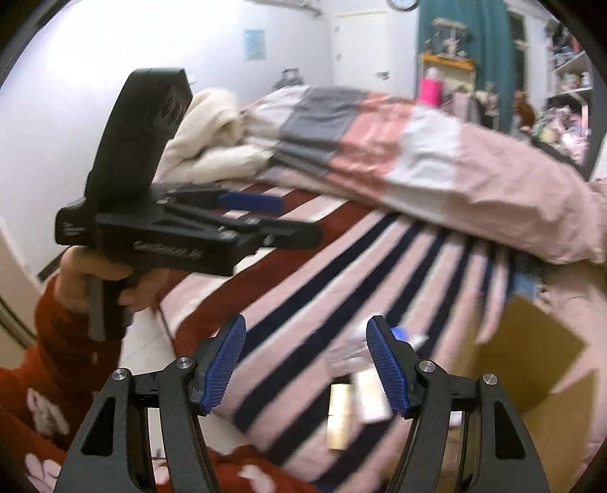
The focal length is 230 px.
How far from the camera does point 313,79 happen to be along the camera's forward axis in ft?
7.88

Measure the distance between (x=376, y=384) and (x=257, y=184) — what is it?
2.043 ft

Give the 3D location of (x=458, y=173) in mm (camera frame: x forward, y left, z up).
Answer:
(418, -352, 192)

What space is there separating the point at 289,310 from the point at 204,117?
674mm

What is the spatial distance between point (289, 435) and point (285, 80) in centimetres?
276.7

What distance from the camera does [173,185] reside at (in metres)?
0.17

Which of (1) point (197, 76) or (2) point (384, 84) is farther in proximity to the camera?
(2) point (384, 84)

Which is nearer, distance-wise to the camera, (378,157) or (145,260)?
(145,260)

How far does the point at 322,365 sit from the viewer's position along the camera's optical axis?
293mm

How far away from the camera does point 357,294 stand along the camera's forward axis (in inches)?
14.89

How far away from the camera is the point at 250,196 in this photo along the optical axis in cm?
20.0

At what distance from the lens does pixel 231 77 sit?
1.77 meters

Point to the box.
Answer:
[531, 352]

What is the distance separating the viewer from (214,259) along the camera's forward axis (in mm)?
100

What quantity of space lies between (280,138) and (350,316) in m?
0.56

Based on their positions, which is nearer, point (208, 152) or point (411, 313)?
point (411, 313)

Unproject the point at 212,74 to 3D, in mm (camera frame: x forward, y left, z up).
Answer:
(1630, 877, 1798)

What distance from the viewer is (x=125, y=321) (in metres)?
0.14

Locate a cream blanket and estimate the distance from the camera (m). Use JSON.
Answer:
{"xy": [213, 128], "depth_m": 0.642}
